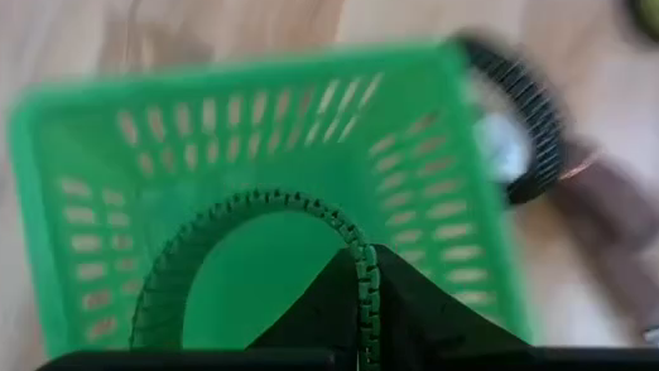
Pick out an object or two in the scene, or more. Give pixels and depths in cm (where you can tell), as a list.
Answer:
- green ridged band (179, 258)
- black band (527, 112)
- brown strap (609, 207): 16.6 cm

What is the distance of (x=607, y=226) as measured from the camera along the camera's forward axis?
0.17m

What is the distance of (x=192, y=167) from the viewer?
14.2 cm

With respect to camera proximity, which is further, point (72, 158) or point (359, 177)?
point (359, 177)

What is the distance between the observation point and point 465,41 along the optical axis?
15.4cm

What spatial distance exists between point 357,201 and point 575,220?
0.10 metres

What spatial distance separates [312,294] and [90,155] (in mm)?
76

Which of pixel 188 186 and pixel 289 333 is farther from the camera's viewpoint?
pixel 188 186

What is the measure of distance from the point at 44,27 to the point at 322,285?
139 mm

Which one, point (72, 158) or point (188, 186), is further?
point (188, 186)

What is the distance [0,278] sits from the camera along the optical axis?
0.13m

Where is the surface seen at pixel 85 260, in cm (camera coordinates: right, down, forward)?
(-6.3, 1.9, 10.4)

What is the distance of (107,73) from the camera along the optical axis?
0.15 meters

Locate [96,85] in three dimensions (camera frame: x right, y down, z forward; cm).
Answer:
(-5.2, -2.3, 9.1)

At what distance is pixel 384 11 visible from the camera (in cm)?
18.0

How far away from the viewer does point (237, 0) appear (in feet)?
0.54

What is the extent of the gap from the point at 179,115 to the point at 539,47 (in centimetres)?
17.7

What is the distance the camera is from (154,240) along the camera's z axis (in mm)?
140
